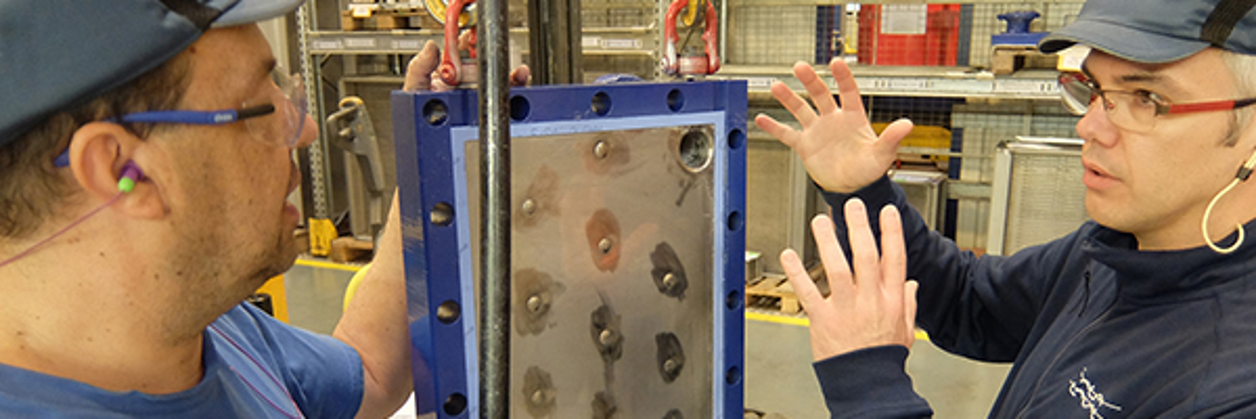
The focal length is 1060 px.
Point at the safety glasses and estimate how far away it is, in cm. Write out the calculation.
Location: (252, 114)
Edge pixels: (57, 156), (308, 107)
Size in pixels = sqrt((308 - 57)^2 + (156 - 107)^2) = 256 px
True size ≈ 15.5 cm
Depth = focal length * true size / size in pixels = 1060 * 15.5 / 256 = 64.2 cm
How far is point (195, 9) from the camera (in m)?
0.559
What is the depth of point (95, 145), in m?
0.561
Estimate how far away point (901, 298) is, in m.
0.738
